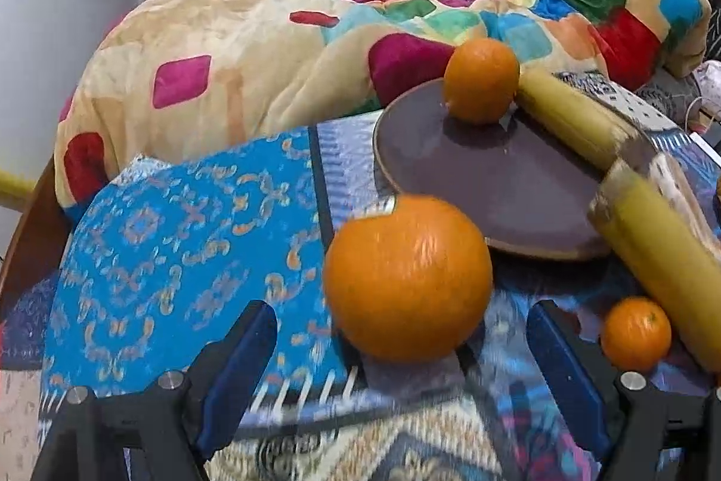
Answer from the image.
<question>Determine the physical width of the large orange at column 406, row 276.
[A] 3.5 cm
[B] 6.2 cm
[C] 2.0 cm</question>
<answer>B</answer>
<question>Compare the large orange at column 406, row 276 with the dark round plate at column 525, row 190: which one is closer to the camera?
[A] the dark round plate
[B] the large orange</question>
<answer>B</answer>
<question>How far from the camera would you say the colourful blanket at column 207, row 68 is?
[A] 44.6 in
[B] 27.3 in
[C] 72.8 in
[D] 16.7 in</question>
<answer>D</answer>
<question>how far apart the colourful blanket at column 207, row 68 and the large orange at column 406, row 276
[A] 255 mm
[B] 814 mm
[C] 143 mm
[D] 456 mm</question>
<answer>D</answer>
